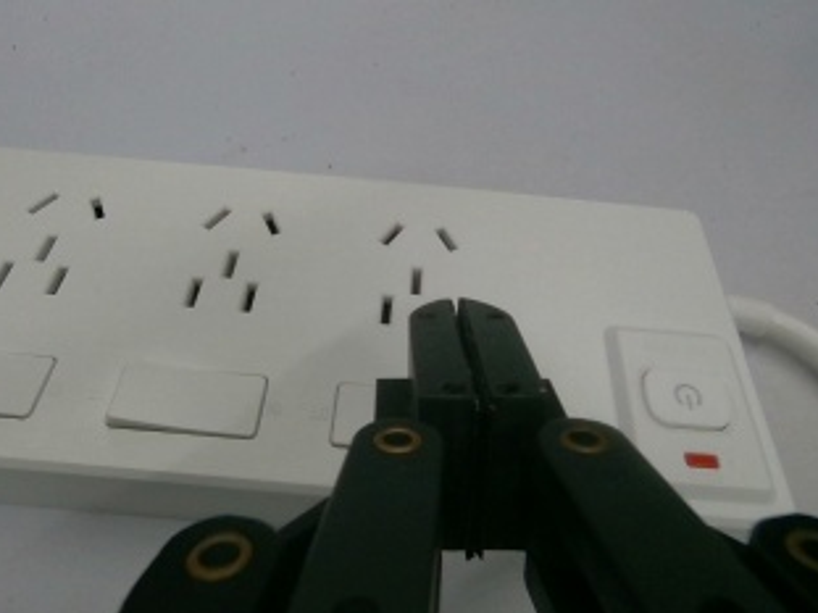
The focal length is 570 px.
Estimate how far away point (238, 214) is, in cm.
14.3
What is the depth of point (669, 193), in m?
0.20
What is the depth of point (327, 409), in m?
0.12
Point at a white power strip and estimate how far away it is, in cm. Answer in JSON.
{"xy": [124, 332], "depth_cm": 12.2}
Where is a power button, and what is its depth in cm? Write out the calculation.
Pixel: (685, 393)
Edges: (644, 396), (731, 402)
Span in pixels = √((731 - 644)² + (402 - 396)²) = 87 px
Physical span ≈ 1.9 cm
Distance = focal length · physical span / span in pixels = 570 · 1.9 / 87 = 12.4 cm
